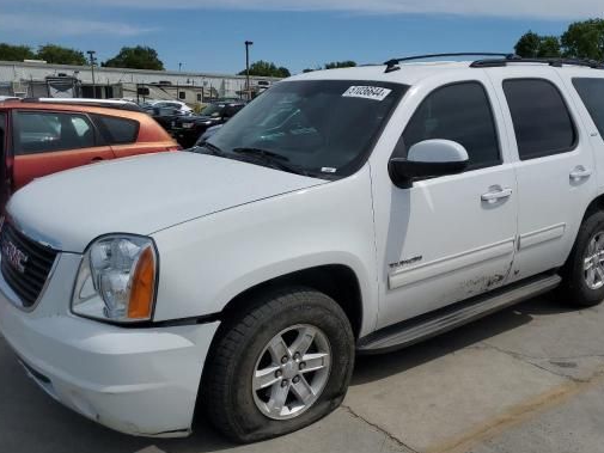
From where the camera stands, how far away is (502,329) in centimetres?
472

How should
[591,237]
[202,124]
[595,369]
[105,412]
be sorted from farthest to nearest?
1. [202,124]
2. [591,237]
3. [595,369]
4. [105,412]

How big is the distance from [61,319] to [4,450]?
86 cm

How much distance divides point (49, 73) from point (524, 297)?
72970mm

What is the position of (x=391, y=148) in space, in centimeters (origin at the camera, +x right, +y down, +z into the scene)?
(48, -41, 348)

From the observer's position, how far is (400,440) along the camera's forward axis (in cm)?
321

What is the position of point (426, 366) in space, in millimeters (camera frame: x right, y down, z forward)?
(787, 885, 4083)

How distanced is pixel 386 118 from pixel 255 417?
1708mm

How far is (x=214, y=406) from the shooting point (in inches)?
118

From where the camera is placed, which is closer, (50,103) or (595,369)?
(595,369)

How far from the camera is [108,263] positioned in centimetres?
277

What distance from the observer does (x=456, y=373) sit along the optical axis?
397 centimetres

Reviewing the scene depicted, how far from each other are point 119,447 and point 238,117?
7.54 ft

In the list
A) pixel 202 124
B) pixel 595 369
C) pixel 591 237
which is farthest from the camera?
pixel 202 124

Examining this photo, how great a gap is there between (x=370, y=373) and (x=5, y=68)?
69.8 m

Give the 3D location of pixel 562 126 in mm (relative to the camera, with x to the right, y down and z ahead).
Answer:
(1842, -710, 4555)

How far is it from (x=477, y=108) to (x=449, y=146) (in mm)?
880

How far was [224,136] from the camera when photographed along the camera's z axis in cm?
427

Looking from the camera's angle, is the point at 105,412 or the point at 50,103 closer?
the point at 105,412

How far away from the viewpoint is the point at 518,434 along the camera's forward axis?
325 cm

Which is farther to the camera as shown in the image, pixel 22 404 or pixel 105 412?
pixel 22 404

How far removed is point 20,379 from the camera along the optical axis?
3.93m

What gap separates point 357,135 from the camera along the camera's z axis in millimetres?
3561
